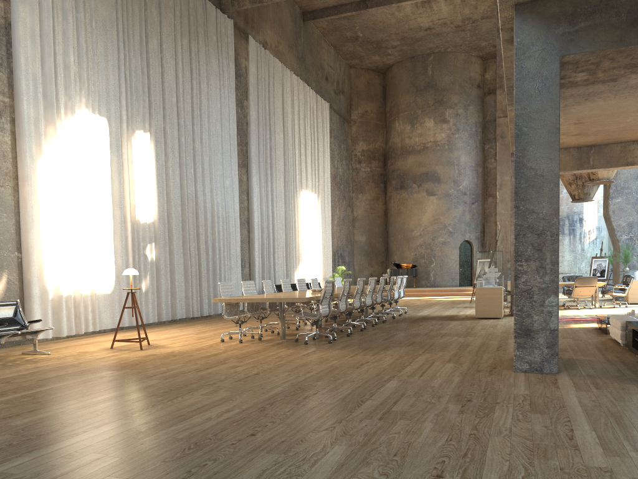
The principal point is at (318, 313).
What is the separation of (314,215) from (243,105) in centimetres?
639

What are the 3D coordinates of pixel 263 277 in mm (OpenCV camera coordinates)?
(-1855, -1188, 18211)

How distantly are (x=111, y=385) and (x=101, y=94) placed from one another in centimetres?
786

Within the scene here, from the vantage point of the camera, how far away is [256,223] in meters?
17.7

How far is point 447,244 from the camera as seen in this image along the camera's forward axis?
88.0 feet

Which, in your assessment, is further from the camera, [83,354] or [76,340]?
[76,340]

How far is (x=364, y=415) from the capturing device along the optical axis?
14.1 feet

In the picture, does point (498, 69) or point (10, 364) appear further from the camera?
point (498, 69)

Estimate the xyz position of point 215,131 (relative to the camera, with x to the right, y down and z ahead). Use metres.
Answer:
(-2.89, -5.09, 15.34)

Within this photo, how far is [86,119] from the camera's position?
1074 cm

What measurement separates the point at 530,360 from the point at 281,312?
4.64 m

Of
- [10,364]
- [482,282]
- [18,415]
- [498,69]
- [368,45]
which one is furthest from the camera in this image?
[368,45]

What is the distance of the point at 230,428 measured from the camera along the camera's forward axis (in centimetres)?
401

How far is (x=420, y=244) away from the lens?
89.1 ft

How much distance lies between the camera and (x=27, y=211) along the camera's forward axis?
9.51m

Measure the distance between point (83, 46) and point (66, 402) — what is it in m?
8.56

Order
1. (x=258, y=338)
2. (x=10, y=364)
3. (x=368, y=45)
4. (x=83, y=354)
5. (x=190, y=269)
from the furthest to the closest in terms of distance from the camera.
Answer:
(x=368, y=45) → (x=190, y=269) → (x=258, y=338) → (x=83, y=354) → (x=10, y=364)

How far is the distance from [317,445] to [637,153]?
11.8m

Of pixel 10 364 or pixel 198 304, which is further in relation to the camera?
pixel 198 304

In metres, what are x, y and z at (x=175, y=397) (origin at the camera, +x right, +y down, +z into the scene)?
(-1.34, 0.78, 5.10)

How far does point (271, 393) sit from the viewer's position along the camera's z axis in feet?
16.9

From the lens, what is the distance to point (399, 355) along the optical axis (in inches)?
290

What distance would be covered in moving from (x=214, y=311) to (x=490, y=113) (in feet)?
63.6
